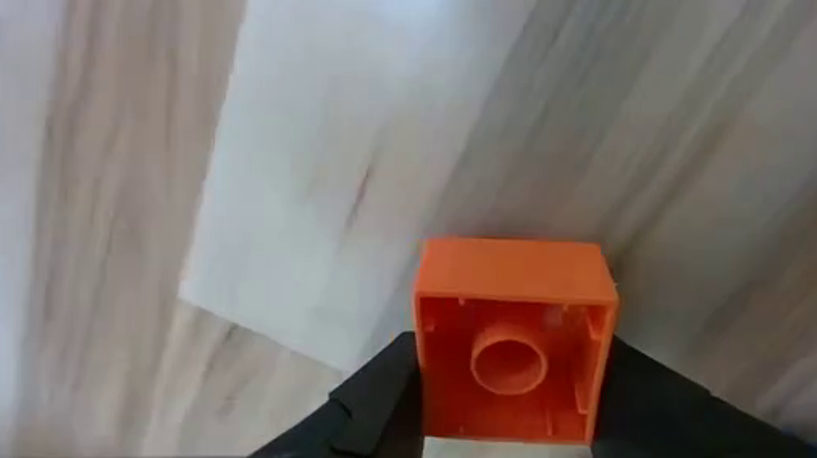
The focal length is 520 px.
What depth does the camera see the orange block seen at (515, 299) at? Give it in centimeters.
7.9
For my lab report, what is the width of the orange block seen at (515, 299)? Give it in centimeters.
3.0
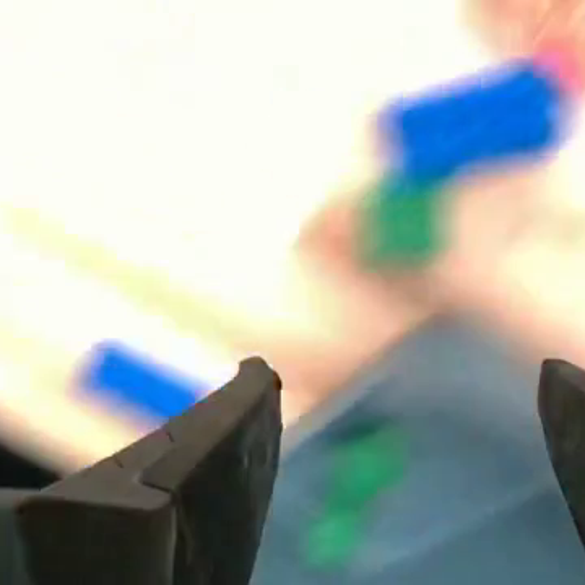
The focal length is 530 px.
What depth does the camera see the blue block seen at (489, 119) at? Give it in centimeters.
19.1
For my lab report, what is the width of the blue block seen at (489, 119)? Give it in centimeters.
3.3
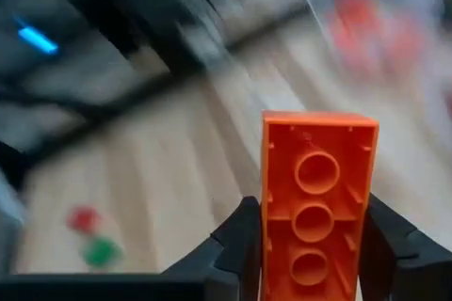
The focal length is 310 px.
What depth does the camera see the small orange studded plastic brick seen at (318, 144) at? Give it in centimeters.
8.8
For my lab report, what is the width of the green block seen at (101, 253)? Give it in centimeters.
4.6
